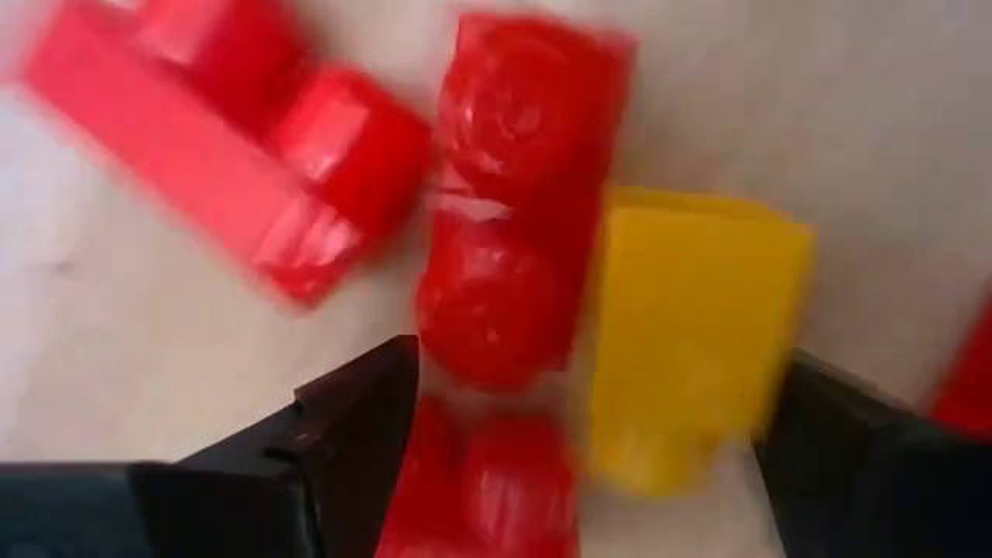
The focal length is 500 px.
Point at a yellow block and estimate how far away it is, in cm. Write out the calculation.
Position in the image: (707, 256)
Opposite edges: (597, 336), (785, 356)
Span in the image = √((785 − 597)² + (356 − 336)²) = 189 px
Physical span ≈ 3.3 cm
Depth = focal length × physical span / span in the image = 500 × 3.3 / 189 = 8.7 cm
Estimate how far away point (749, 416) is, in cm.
9.1
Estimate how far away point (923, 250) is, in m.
0.110
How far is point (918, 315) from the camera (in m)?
0.114
